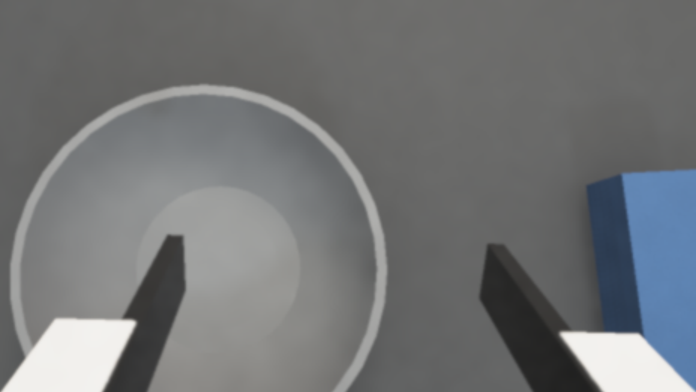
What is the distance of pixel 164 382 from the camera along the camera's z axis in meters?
0.191

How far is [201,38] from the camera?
0.223 metres

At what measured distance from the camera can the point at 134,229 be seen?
0.670ft

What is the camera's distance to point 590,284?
0.219m

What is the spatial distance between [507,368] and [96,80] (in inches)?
7.59

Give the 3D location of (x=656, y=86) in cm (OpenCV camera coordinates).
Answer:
(12.0, -4.3, 23.1)

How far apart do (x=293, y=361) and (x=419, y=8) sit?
0.477ft

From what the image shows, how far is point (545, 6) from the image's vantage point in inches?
9.18

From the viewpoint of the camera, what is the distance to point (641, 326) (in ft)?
0.634

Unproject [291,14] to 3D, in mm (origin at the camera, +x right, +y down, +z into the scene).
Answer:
(-23, -74, 227)

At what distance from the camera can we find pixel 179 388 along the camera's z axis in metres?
0.190

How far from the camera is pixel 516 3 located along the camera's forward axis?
233 millimetres

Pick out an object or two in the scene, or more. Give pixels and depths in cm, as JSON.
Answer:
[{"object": "bowl", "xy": [246, 262], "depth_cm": 20.9}, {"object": "block", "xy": [671, 277], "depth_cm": 19.5}]

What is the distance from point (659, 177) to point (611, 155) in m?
0.029
